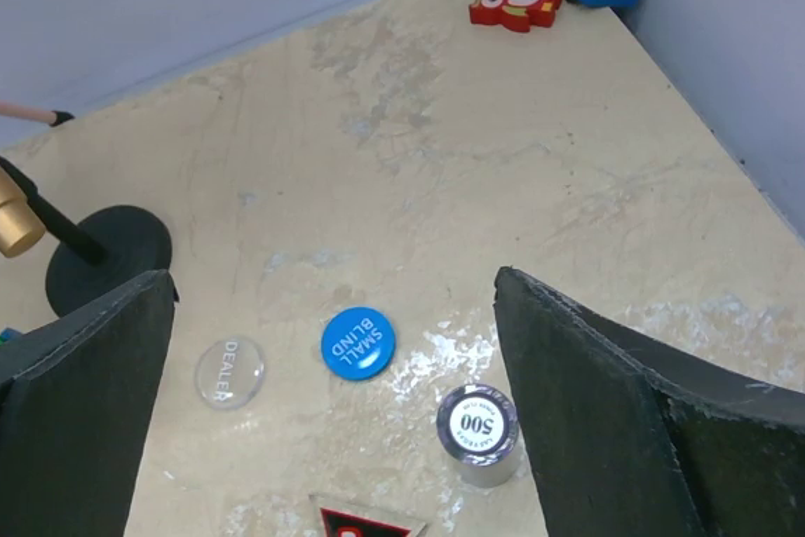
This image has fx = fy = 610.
What's the minimum gripper opening that fits around the blue button at [359, 332] in centimeters?
4.9 cm
